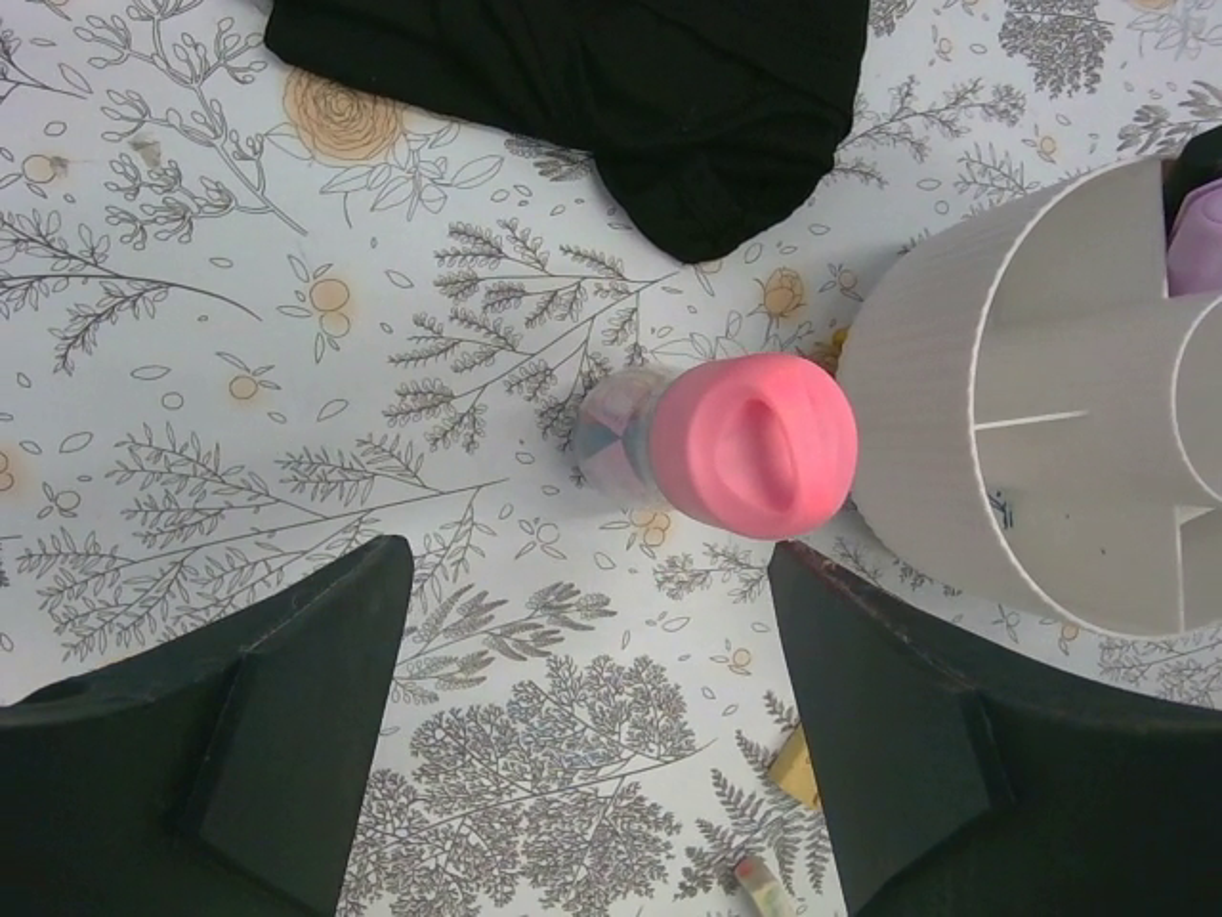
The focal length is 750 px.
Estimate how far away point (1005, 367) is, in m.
0.254
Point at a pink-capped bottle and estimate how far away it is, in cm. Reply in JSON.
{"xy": [745, 440], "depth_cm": 16.1}
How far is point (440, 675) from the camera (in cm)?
27.1
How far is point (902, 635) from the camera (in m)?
0.094
